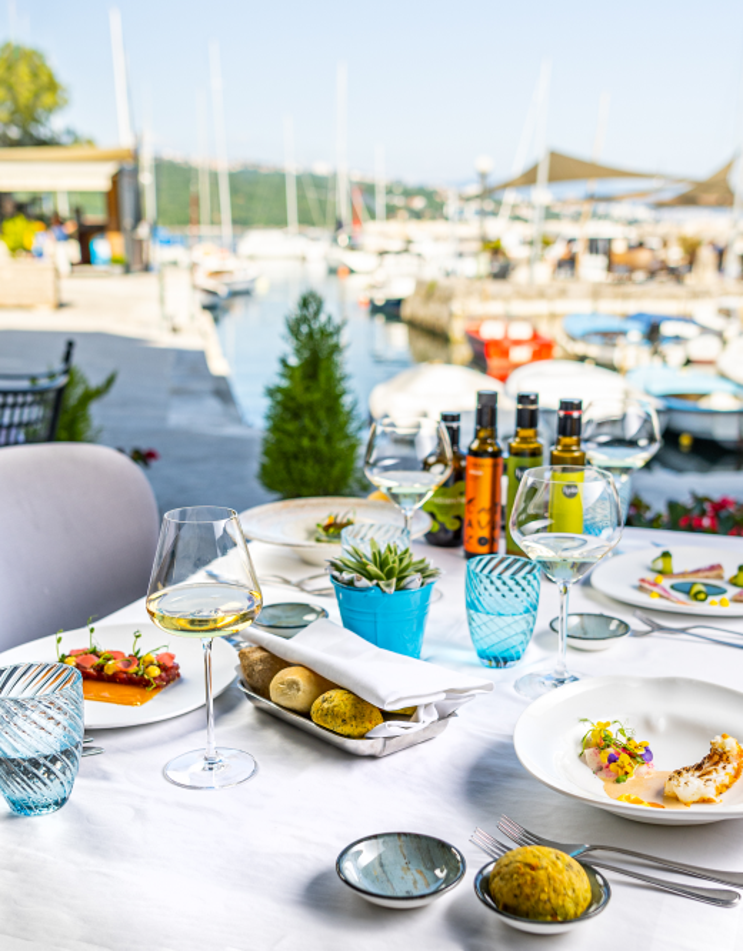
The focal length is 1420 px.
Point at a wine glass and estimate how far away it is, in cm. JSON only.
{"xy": [203, 611], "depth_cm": 117.6}
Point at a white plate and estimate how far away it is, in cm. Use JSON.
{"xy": [315, 511], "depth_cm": 194.2}
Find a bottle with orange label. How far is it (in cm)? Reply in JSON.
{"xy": [483, 481], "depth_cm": 174.8}
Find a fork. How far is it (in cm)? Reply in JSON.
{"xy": [659, 883], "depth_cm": 104.5}
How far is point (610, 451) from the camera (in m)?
1.858
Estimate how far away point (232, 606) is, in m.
1.184
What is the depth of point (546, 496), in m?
1.345
